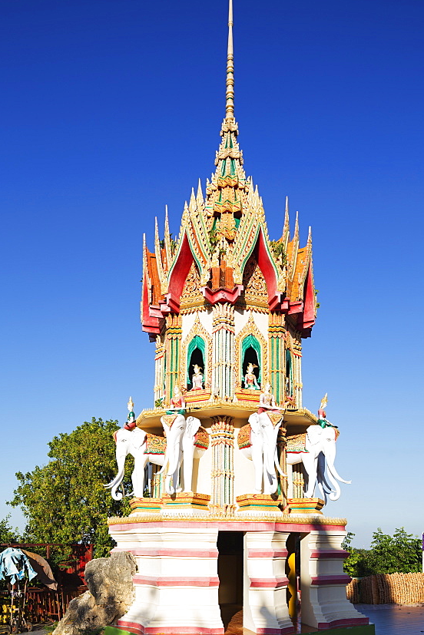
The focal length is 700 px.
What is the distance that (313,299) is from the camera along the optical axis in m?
24.0

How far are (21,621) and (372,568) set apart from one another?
22666 mm

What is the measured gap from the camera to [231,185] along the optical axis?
80.5 feet

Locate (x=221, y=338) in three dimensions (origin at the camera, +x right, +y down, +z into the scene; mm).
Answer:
(291, 644, 21204)

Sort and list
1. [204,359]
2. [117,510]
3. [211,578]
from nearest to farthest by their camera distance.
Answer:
1. [211,578]
2. [204,359]
3. [117,510]

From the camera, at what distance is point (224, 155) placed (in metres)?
25.2

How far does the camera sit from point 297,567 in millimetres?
22204

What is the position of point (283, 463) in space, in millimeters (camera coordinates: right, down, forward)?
(2147, 4353, 21131)

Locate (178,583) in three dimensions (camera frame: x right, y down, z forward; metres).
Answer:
(-0.83, 6.65, 17.83)

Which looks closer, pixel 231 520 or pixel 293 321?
pixel 231 520

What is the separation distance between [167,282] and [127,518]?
7294 mm

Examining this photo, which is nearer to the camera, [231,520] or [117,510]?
[231,520]

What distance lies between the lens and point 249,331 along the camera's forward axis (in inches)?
865

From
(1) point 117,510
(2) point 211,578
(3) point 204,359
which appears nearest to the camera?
(2) point 211,578

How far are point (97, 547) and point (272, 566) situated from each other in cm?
1583

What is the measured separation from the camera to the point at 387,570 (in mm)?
37491

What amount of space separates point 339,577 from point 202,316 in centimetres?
864

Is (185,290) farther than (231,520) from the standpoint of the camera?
Yes

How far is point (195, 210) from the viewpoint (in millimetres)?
22727

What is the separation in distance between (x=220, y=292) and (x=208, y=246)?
176 cm

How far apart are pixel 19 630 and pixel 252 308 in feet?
37.9

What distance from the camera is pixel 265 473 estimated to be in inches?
752

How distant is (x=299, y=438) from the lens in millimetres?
21237
